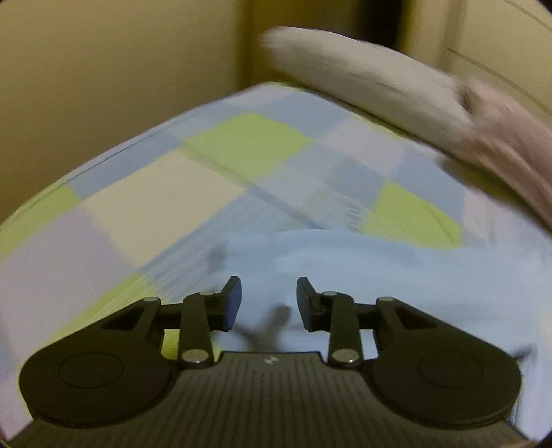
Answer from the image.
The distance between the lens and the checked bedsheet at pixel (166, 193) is 29.7 cm.
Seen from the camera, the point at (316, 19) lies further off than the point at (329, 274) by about 114.1 cm.
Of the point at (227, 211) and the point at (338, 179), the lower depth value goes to the point at (227, 211).
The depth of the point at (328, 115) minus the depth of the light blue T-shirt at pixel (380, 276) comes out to 25.1 cm.
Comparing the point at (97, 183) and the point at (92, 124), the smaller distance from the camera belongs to the point at (97, 183).
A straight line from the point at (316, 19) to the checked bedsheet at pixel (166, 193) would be 181.8 cm long.
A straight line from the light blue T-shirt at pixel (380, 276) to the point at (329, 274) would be 5.6 cm long.
